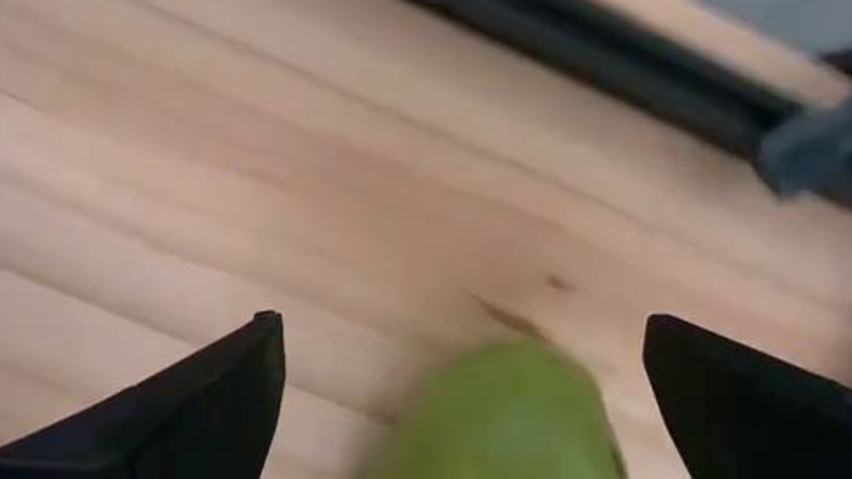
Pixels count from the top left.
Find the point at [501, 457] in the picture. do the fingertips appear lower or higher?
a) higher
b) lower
a)
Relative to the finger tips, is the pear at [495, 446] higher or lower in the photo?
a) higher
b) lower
b)
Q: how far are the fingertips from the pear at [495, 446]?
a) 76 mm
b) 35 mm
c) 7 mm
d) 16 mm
a)
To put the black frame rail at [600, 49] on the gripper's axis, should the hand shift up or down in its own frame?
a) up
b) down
a)
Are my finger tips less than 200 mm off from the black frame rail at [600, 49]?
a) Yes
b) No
a)
